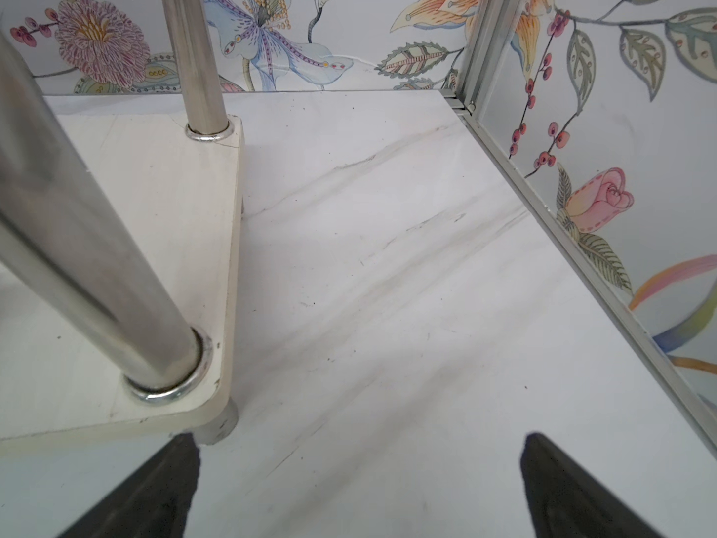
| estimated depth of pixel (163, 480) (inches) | 3 |
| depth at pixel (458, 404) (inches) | 8 |
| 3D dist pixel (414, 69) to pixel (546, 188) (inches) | 9 |
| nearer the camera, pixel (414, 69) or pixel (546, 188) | pixel (546, 188) |
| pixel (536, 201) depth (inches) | 15 |
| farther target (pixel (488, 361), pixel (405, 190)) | pixel (405, 190) |
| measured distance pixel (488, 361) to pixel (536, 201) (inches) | 10 |
